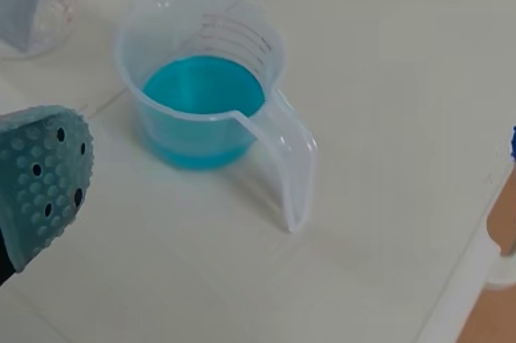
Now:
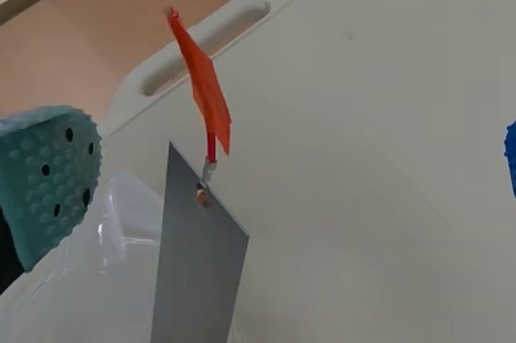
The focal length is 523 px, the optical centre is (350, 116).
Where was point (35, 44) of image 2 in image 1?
out of view
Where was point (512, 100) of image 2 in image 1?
out of view
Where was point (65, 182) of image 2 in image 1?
on the gripper
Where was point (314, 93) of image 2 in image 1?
out of view
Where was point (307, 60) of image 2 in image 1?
out of view
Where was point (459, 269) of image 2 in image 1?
out of view
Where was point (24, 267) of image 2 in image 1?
on the gripper
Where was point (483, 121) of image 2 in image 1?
out of view
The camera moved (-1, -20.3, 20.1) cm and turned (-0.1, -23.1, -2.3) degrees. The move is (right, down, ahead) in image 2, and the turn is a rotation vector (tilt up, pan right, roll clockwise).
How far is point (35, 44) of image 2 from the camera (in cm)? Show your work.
Same point in image 1: out of view, so can't triangulate
Depth by eye: about 68.2 cm
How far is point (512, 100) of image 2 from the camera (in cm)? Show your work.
Same point in image 1: out of view, so can't triangulate
Depth by eye: about 30.4 cm
